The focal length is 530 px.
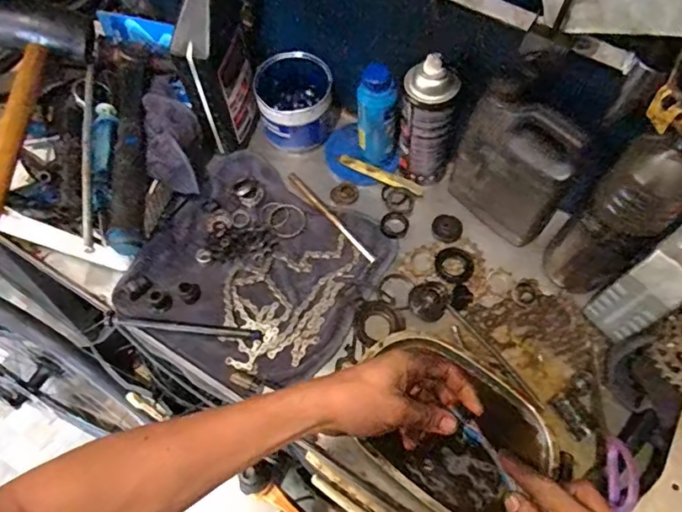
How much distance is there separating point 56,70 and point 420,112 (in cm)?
47.9

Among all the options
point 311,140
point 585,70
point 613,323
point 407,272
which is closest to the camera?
point 585,70

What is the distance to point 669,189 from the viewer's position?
0.45 meters

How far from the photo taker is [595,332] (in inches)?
24.55

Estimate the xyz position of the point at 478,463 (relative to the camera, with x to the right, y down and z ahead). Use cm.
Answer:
(13.9, 21.0, 53.5)

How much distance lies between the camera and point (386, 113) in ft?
2.11

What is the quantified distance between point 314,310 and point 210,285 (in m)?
0.13

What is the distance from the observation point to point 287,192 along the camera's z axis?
0.71m

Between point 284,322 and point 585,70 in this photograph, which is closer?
point 585,70

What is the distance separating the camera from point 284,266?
65.7 cm

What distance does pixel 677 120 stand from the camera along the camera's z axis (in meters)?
0.38

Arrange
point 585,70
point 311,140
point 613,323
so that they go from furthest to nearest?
point 311,140
point 613,323
point 585,70

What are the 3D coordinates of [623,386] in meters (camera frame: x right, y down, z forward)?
(0.306, 0.141, 0.573)

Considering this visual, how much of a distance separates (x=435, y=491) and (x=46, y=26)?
0.73m

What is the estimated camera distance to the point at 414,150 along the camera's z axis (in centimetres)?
65.5

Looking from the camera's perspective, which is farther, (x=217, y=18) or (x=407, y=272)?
(x=407, y=272)

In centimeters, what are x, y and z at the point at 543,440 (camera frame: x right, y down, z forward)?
(20.9, 19.0, 54.6)

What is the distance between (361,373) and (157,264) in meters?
0.32

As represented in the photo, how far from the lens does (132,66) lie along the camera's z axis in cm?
71.0

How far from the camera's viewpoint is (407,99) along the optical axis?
60.0 cm

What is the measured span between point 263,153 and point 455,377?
415 millimetres

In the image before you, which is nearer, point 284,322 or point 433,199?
point 284,322

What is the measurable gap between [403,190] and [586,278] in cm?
24.8
